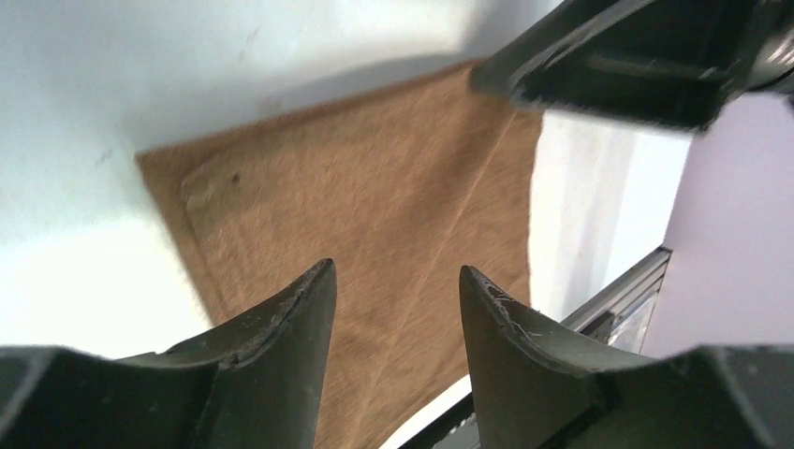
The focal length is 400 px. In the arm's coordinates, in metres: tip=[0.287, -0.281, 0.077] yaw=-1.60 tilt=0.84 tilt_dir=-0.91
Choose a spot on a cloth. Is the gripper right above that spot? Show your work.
Cloth: pixel (375, 181)
Where the gripper would land: (312, 227)
Gap right in the image ≈ 0.038 m
Gap up in the image ≈ 0.016 m
Image right, in the arm's axes = (cos(yaw), sin(yaw)) = (cos(-1.60), sin(-1.60)) = (-0.029, -1.000)
Image up, in the arm's axes = (-sin(yaw), cos(yaw)) = (1.000, -0.029)
Move = gap right × image right + gap up × image up = 0.038 × (-0.029, -1.000) + 0.016 × (1.000, -0.029) = (0.015, -0.038) m
Target = tip + move = (0.287, -0.281) + (0.015, -0.038) = (0.302, -0.319) m
Distance to move = √(0.015² + (-0.038)²) = 0.041 m
Lined up (within 0.02 m)? 0.041 ≥ 0.02, so no
